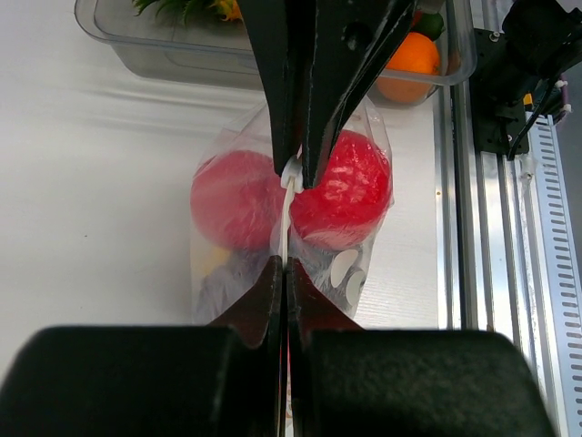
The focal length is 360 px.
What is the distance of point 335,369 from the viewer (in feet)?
0.106

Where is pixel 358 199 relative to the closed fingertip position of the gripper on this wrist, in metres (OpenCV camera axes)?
(0.040, -0.032, 0.054)

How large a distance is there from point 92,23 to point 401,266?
15.97 inches

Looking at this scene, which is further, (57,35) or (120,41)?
(57,35)

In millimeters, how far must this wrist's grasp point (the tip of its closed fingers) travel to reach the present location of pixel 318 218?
57

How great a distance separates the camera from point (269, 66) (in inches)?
4.40

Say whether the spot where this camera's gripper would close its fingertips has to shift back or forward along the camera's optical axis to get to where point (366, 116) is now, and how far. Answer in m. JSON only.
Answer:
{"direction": "forward", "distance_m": 0.076}

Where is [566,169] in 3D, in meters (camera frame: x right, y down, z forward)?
(0.356, -0.068, 0.456)

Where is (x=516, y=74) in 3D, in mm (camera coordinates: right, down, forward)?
(270, -177, 421)

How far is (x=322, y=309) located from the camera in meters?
0.091

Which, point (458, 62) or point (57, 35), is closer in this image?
point (458, 62)

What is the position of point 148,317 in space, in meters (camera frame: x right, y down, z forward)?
(-0.142, 0.094, 0.347)

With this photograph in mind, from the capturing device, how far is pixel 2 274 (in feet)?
1.132

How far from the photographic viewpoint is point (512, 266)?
40.5 cm

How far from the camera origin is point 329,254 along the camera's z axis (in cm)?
21.6

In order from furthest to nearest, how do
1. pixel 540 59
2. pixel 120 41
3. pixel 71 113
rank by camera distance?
1. pixel 71 113
2. pixel 540 59
3. pixel 120 41

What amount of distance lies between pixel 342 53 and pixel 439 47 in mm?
399

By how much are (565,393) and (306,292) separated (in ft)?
1.358

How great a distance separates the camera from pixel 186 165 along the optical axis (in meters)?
0.402

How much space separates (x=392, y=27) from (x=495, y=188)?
0.381 m

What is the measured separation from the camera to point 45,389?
0.030 metres

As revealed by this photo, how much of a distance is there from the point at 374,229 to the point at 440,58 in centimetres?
30.1

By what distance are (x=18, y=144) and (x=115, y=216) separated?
0.462 feet

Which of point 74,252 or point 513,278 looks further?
point 513,278

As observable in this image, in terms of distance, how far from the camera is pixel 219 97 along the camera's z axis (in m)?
0.435

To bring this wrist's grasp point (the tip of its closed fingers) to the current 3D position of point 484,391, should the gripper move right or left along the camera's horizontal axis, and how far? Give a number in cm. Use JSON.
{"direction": "right", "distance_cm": 1.9}

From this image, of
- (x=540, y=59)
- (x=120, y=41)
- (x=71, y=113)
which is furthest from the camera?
(x=71, y=113)
